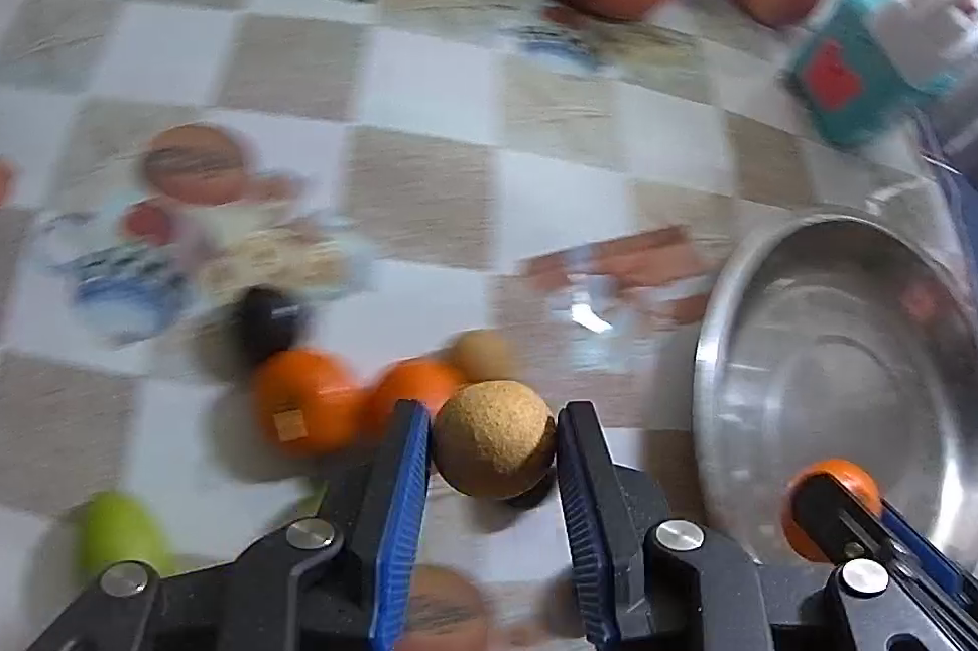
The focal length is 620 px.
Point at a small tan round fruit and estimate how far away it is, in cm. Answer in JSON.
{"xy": [494, 428], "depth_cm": 11.6}
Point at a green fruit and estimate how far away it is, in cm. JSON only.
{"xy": [119, 529], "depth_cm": 15.5}
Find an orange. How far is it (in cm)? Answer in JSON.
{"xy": [853, 475], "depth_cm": 17.3}
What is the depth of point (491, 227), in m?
0.27
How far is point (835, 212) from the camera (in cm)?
28.5
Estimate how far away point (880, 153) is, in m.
0.38
